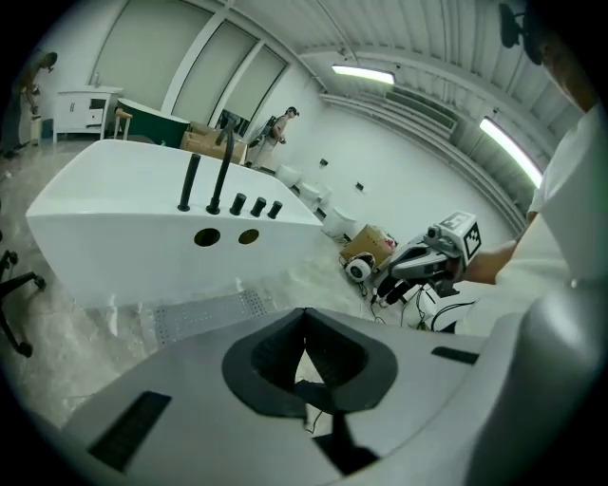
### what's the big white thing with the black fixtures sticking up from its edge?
a bathtub

### How far is the spot at pixel (412, 235) from me, looking through this camera in cm?
around 229 centimetres

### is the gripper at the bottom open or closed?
closed, the tips look together

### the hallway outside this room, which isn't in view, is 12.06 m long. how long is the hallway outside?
the hallway is 12.06 m long.

### What's the 3D distance the spot at pixel (422, 190) to the mat located at (204, 314) in cm?
around 340 centimetres

### depth of the spot at pixel (236, 233)
(in cm)
around 60 centimetres

### Now determine: the spot at pixel (422, 190) or the mat located at (204, 314), which is farther from the camera?
the spot at pixel (422, 190)

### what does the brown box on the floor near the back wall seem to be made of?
cardboard

